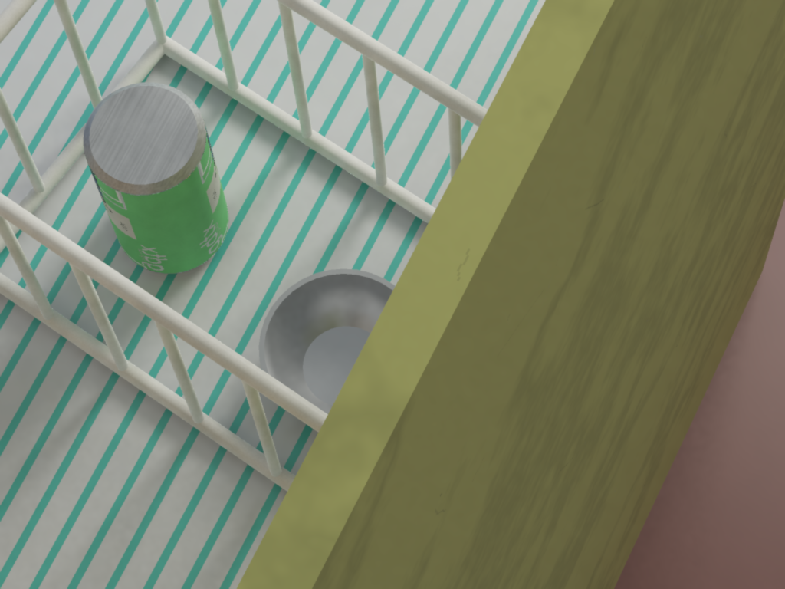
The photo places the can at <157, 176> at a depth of 119.8 cm.
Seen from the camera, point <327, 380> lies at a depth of 127.8 cm.
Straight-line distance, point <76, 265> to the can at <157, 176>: 10.0 cm.
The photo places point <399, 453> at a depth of 70.9 cm.
